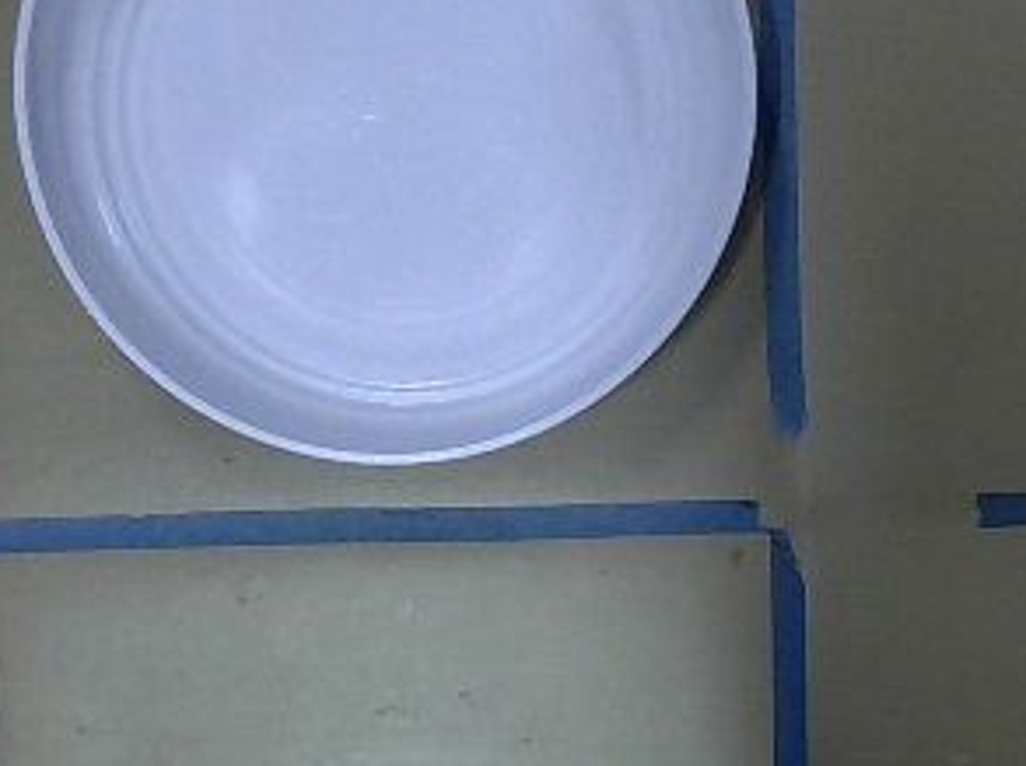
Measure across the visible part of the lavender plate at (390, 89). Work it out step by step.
Real size ≈ 20.2 cm
Edges: (15, 89), (754, 89)
Size in pixels = 754 - 15 = 739 px
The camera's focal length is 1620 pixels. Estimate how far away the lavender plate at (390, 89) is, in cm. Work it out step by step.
Distance = focal length × real size / size in pixels = 1620 × 20.2 / 739 = 44.3 cm
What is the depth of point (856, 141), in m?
0.47
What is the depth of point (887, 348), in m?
0.47
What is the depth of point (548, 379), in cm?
46.2
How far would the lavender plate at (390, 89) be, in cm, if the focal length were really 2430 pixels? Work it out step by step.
Distance = focal length × real size / size in pixels = 2430 × 20.2 / 739 = 66.4 cm
